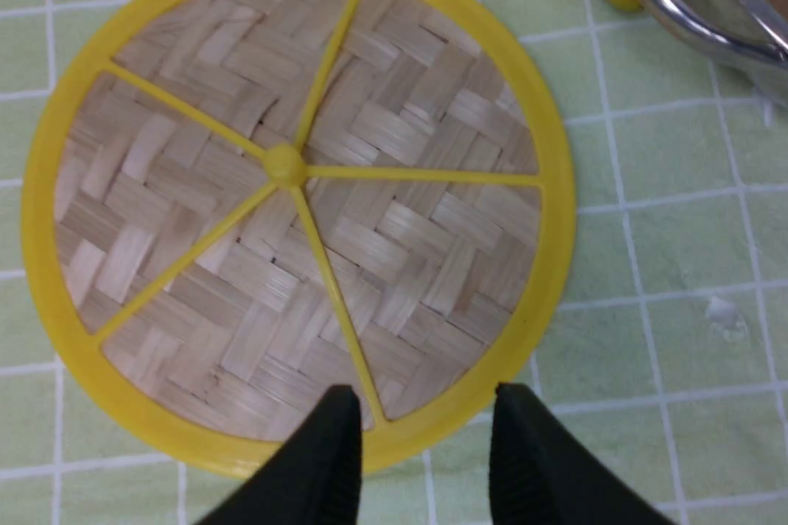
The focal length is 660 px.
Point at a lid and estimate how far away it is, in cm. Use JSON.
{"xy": [288, 239], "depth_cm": 24.0}
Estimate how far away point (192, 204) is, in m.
0.244
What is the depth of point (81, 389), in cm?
25.3
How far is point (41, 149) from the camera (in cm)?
26.0
